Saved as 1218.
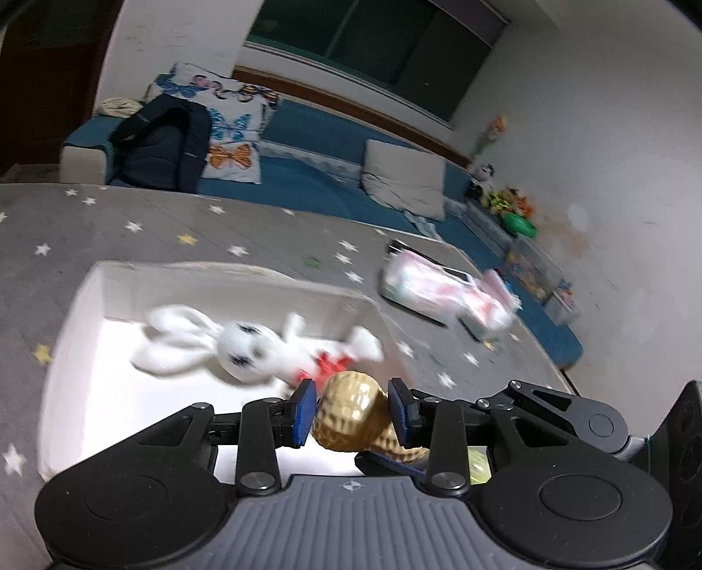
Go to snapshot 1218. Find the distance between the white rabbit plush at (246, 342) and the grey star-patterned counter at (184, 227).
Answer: 26.0 cm.
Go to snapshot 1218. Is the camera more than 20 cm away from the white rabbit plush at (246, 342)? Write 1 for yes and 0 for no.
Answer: 1
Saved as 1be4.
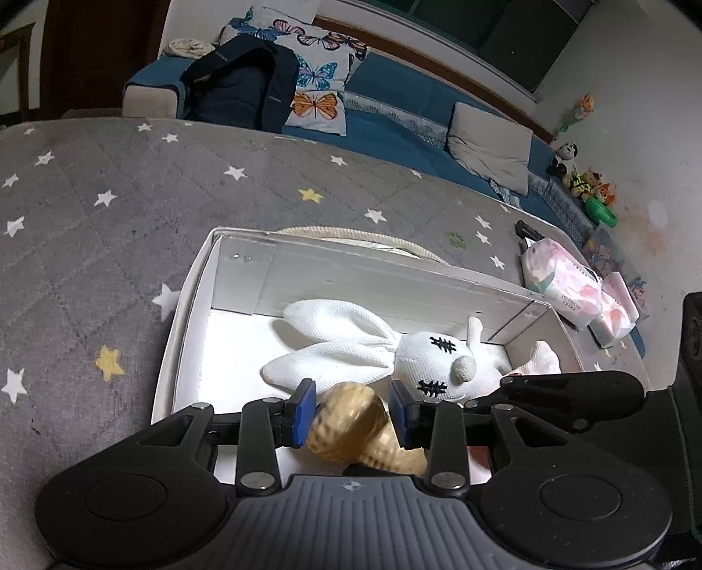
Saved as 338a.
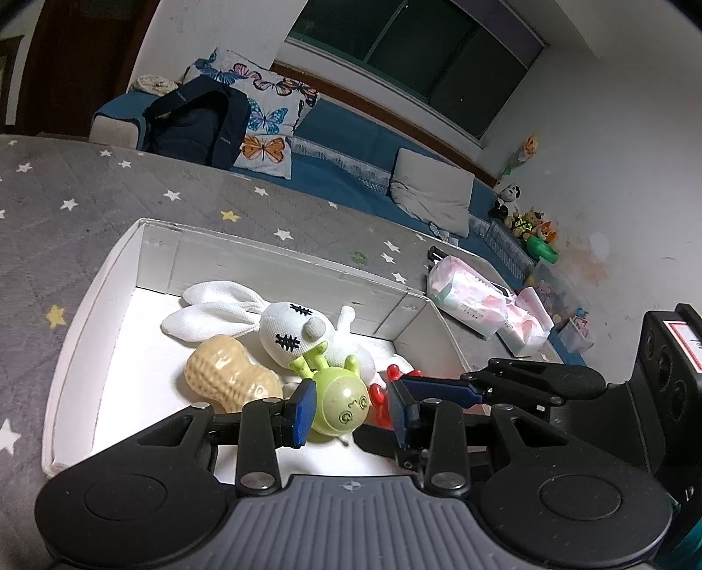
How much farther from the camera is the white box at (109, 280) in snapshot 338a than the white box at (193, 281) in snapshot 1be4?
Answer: 2.4 cm.
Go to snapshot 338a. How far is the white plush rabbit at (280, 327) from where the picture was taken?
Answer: 23.7 cm.
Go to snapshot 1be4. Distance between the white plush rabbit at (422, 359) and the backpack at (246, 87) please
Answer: 109.8 cm.
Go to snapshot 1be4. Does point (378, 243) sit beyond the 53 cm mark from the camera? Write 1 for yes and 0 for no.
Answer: 0
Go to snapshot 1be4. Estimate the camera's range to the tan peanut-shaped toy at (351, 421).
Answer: 15.4 cm.
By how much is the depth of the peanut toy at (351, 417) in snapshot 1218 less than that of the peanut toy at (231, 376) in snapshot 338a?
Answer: 4.1 cm.
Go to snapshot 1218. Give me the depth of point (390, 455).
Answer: 15.1 cm.
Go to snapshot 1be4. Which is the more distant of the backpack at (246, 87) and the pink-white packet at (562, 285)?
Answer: The backpack.
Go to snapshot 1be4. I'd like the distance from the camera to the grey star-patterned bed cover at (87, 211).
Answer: 20.7 cm.
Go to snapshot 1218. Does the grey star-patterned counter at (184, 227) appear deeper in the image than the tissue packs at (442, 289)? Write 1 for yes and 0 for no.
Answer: 0
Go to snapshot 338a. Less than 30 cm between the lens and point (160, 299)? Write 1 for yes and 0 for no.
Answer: 1
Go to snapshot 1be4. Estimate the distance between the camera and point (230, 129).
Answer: 36.2 cm.
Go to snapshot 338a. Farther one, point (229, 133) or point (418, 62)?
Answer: Point (418, 62).
